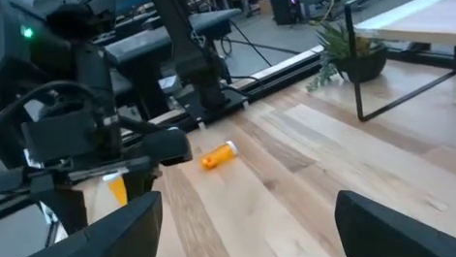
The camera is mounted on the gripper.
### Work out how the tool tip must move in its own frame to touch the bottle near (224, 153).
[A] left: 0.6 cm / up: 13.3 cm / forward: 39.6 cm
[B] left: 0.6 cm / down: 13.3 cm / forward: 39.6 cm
B

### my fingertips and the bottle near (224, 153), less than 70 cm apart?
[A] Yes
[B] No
A

